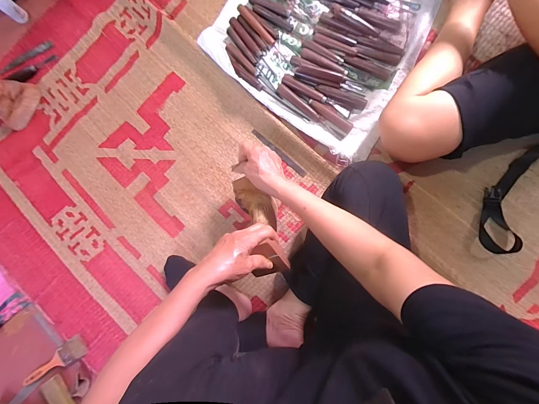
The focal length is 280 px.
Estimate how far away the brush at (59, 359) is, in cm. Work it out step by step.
Opposite edges: (22, 382), (86, 346)
Physical size across the line of sight ≈ 16.6 cm
Size in pixels = sqrt((86 - 22)^2 + (382 - 346)^2) = 73 px
Distance = focal length * physical size / size in pixels = 280 * 16.6 / 73 = 63.7 cm
